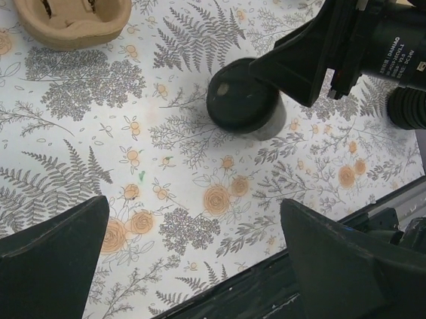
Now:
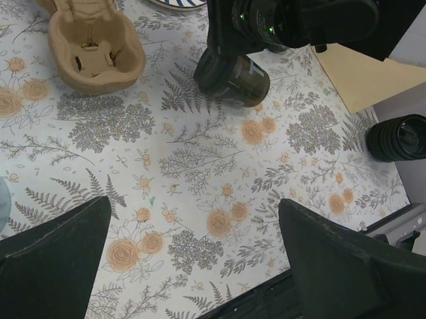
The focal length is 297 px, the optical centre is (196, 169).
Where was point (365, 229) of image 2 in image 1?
[374, 202]
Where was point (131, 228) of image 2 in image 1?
[118, 207]
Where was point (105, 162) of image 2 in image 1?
[87, 131]
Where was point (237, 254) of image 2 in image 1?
[235, 232]
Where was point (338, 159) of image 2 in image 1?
[354, 126]
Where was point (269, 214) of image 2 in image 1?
[273, 188]
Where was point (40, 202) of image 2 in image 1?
[11, 180]
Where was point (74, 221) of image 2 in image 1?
on the gripper
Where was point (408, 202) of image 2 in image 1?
[423, 173]
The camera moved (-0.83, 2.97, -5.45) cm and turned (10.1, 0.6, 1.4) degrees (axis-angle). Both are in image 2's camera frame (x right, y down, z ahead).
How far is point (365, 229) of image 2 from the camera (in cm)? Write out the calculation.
In image 1: (374, 202)
Lens distortion: small
Without the rotation = (374, 202) rotated by (-10.1, -0.6, -1.4) degrees = (377, 252)
Parallax in y = 252 - 229 = 23 px
Pixels from centre = 252 - 169 = 83 px
Depth = (focal length · move down - pixels from centre · move ahead) / parallax = (297 · 2.97 - 83 · (-5.45)) / 23 = (882.09 - (-452.35)) / 23 = 1334.44 / 23 = 58.0 cm
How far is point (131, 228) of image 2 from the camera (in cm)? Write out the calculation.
In image 1: (118, 207)
Lens distortion: small
Without the rotation = (118, 207) rotated by (-10.1, -0.6, -1.4) degrees = (113, 264)
Parallax in y = 264 - 228 = 36 px
Pixels from centre = 264 - 169 = 95 px
Depth = (focal length · move down - pixels from centre · move ahead) / parallax = (297 · 2.97 - 95 · (-5.45)) / 36 = (882.09 - (-517.75)) / 36 = 1399.84 / 36 = 38.9 cm
